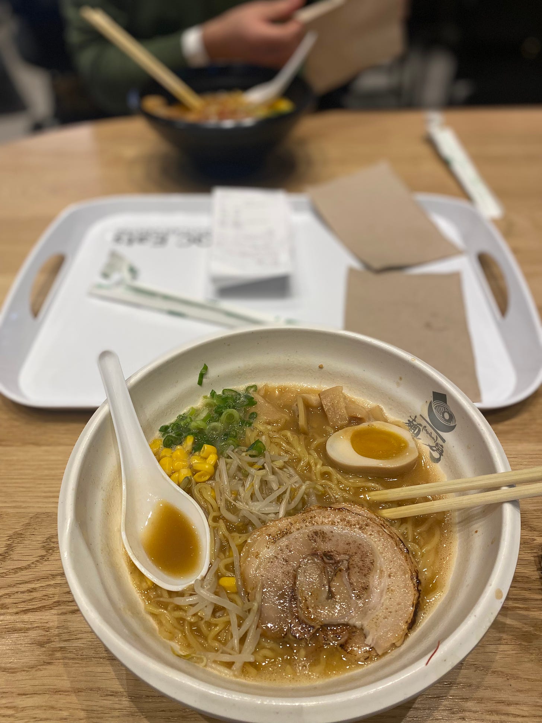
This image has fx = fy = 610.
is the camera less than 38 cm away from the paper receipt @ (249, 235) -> no
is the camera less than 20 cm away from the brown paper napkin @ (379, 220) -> no
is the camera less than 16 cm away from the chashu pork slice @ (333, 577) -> no
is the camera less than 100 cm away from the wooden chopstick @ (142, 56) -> yes
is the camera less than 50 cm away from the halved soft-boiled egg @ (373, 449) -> yes
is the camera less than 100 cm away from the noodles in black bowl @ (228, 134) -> yes
